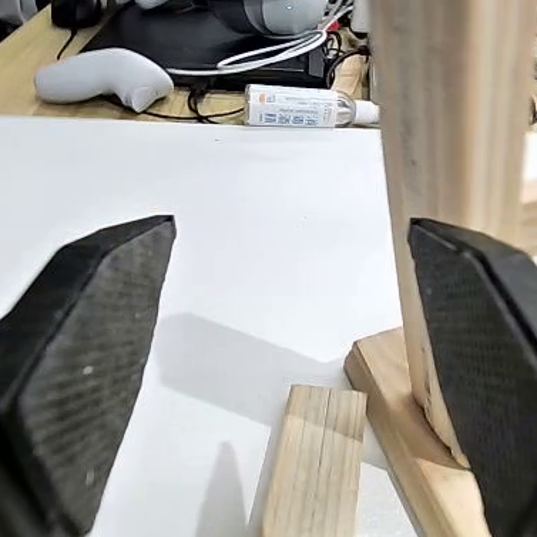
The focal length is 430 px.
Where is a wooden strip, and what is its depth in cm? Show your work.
Pixel: (312, 500)
Edges: (276, 465), (358, 472)
Size in the image = sqrt((358 - 276)^2 + (472 - 465)^2) = 82 px
True size ≈ 3.3 cm
Distance from the camera = focal length * true size / size in the image = 430 * 3.3 / 82 = 17.3 cm
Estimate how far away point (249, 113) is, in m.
0.381
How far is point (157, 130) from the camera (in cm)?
38.7
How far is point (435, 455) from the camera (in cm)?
17.7
